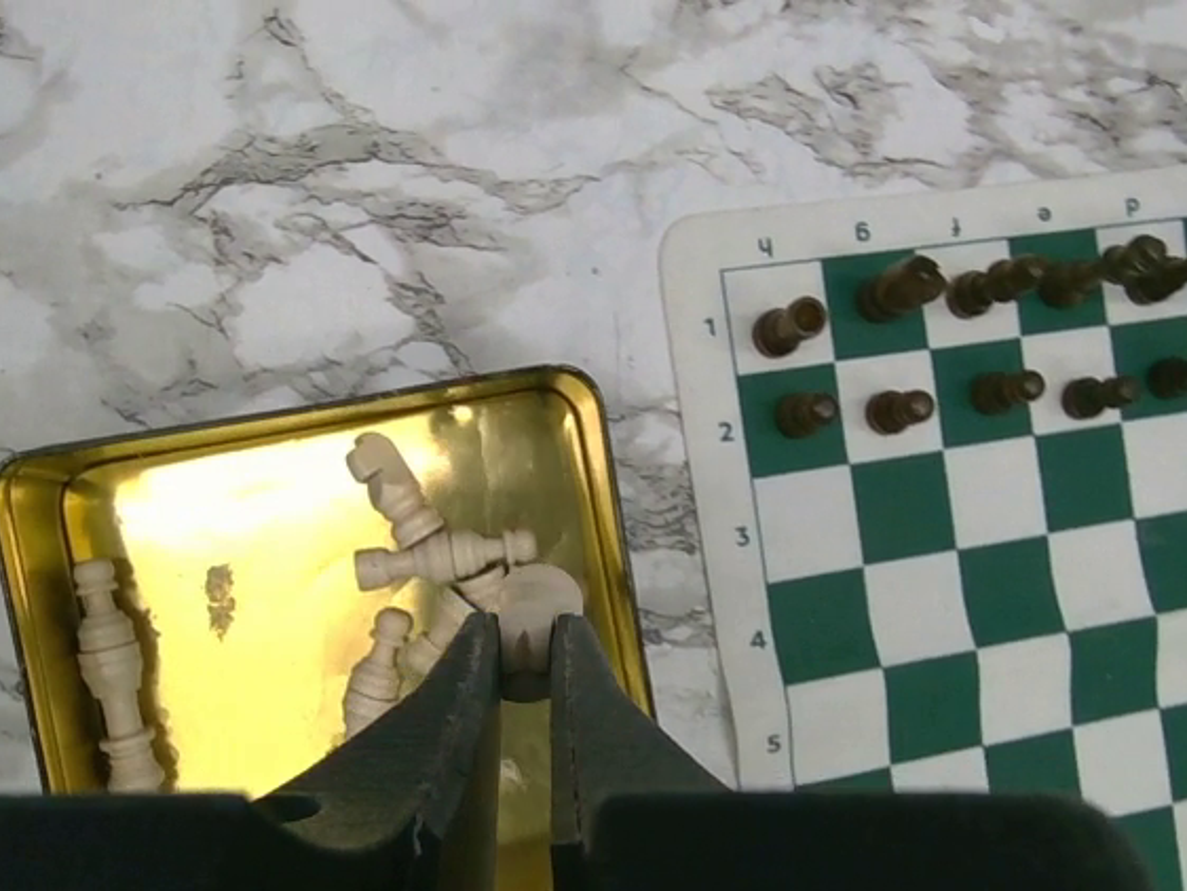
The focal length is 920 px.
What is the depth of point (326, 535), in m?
0.301
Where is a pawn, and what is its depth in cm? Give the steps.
Location: (997, 389)
Edge pixels: (972, 397), (1045, 383)
Size in pixels = √((1045 − 972)² + (397 − 383)²) = 74 px
Actual size ≈ 2.5 cm
Distance = focal length × actual size ÷ size in pixels = 920 × 2.5 ÷ 74 = 31.1 cm
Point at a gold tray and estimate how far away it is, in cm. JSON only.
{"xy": [227, 501], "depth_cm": 29.6}
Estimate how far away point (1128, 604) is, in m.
0.343
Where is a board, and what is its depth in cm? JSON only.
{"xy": [1116, 611], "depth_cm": 34.2}
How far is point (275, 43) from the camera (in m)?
0.302
